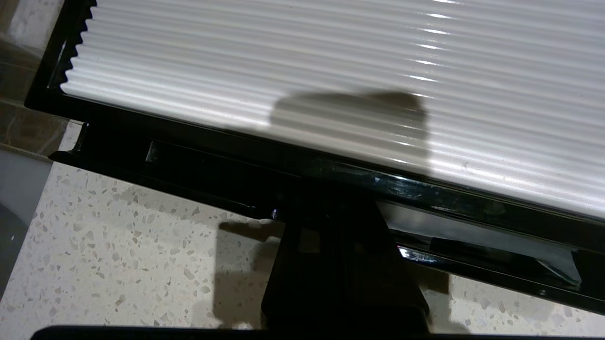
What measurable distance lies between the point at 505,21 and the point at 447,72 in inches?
0.93

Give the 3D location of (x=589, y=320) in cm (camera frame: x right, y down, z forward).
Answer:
(12.6, 6.5, 13.4)

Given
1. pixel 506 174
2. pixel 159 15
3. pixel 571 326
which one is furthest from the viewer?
pixel 571 326

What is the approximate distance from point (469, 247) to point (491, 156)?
34mm

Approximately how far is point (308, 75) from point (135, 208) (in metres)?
0.130

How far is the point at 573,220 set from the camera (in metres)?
0.078

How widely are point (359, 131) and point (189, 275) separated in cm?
12.2

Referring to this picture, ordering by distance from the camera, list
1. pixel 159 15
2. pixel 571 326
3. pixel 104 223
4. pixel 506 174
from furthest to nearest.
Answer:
pixel 104 223 > pixel 571 326 > pixel 159 15 > pixel 506 174

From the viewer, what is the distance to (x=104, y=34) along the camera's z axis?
108 mm

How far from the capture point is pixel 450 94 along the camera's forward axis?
0.088 m

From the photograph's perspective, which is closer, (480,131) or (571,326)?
(480,131)

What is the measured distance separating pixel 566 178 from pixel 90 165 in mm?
149

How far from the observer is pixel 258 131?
9.3 centimetres

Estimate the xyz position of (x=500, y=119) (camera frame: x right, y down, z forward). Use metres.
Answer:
(0.055, -0.015, 0.085)

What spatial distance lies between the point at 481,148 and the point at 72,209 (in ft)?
0.671

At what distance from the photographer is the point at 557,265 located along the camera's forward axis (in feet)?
0.299

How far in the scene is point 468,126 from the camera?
85mm

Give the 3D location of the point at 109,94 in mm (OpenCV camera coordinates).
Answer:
(-65, -26, 102)

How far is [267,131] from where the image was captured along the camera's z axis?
0.303 ft

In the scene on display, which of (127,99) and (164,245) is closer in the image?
(127,99)

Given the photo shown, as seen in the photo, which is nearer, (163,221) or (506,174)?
(506,174)

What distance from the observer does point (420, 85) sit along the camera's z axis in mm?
89

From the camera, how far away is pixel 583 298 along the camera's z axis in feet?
0.282
